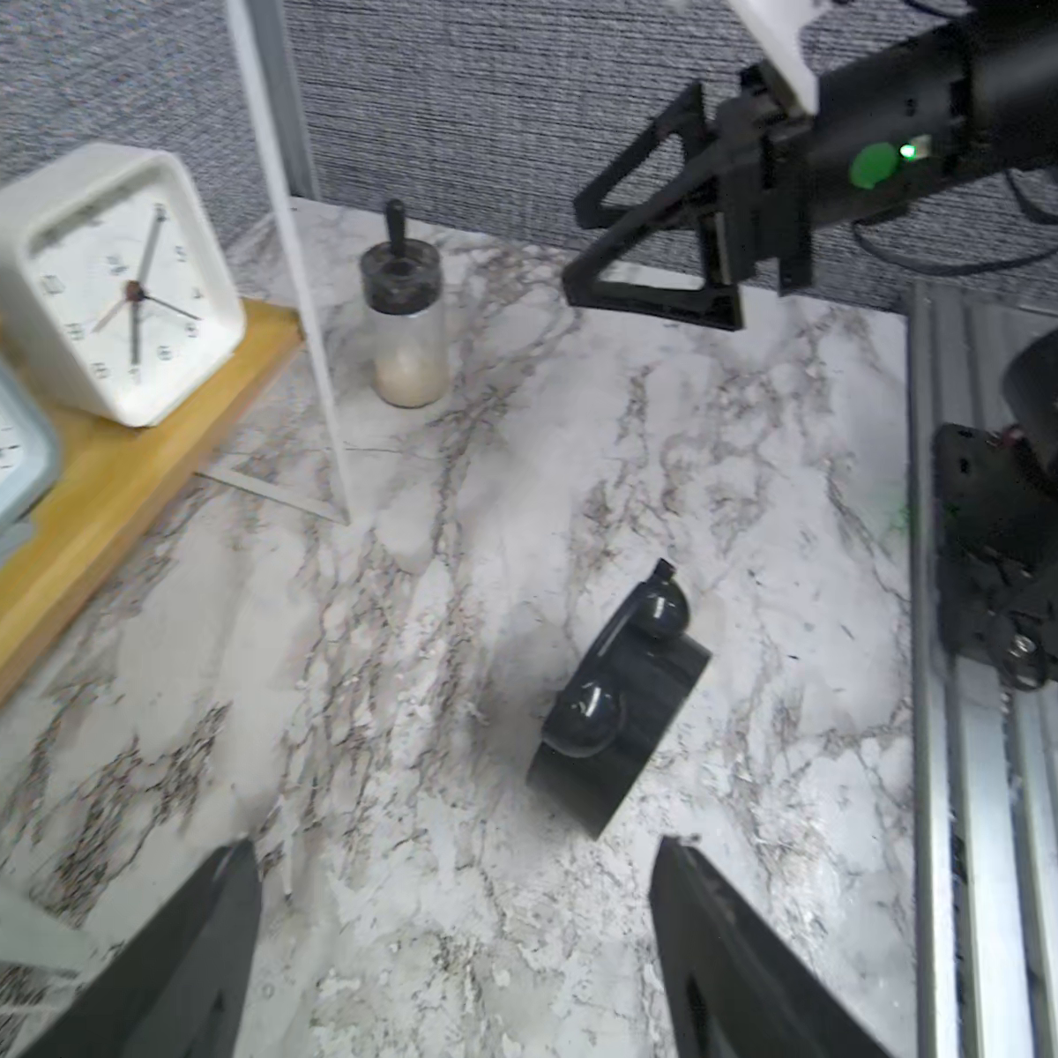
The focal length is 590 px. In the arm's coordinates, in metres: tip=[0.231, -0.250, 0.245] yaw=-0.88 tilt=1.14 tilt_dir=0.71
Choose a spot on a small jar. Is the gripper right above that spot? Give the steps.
Small jar: at (403, 262)
Going straight down, the gripper lands at: (462, 984)
Error right in the picture ≈ -0.034 m
Error up in the picture ≈ 0.399 m
Picture right, in the arm's axes = (cos(yaw), sin(yaw)) = (cos(-0.88), sin(-0.88)) = (0.637, -0.771)
Picture up, in the arm's axes = (-sin(yaw), cos(yaw)) = (0.771, 0.637)
Move = error right × picture right + error up × picture up = -0.034 × (0.637, -0.771) + 0.399 × (0.771, 0.637) = (0.286, 0.280) m
New position = tip + move = (0.231, -0.250) + (0.286, 0.280) = (0.517, 0.030) m
Length of the move = √(0.286² + 0.280²) = 0.400 m
Lined up (within 0.02 m)? 0.400 ≥ 0.02, so no
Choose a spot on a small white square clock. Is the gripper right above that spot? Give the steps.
Small white square clock: at (92, 251)
Going straight down, the gripper lands at: (462, 984)
Error right in the picture ≈ -0.135 m
Error up in the picture ≈ 0.200 m
Picture right, in the arm's axes = (cos(yaw), sin(yaw)) = (cos(-0.88), sin(-0.88)) = (0.637, -0.771)
Picture up, in the arm's axes = (-sin(yaw), cos(yaw)) = (0.771, 0.637)
Move = error right × picture right + error up × picture up = -0.135 × (0.637, -0.771) + 0.200 × (0.771, 0.637) = (0.068, 0.231) m
New position = tip + move = (0.231, -0.250) + (0.068, 0.231) = (0.299, -0.019) m
Length of the move = √(0.068² + 0.231²) = 0.241 m
Lined up (within 0.02 m)? 0.241 ≥ 0.02, so no
